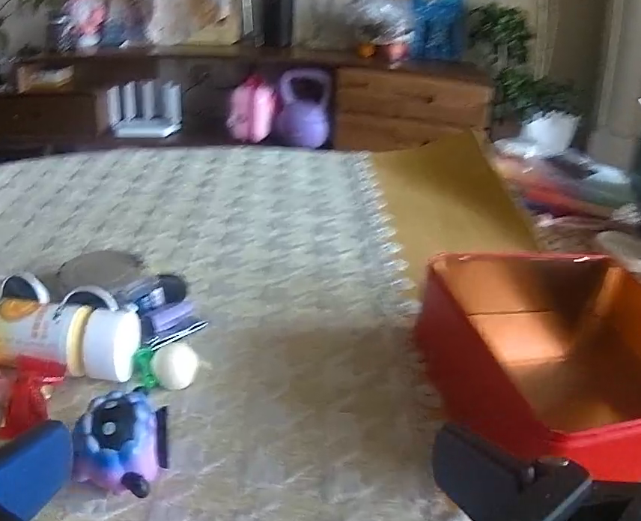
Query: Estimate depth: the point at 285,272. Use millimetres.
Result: 483
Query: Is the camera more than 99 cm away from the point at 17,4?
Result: Yes
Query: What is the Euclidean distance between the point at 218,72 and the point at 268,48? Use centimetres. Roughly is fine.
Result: 28
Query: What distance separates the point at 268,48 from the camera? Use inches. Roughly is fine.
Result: 74
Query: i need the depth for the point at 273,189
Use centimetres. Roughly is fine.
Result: 65
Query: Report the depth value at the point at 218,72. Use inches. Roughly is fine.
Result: 81
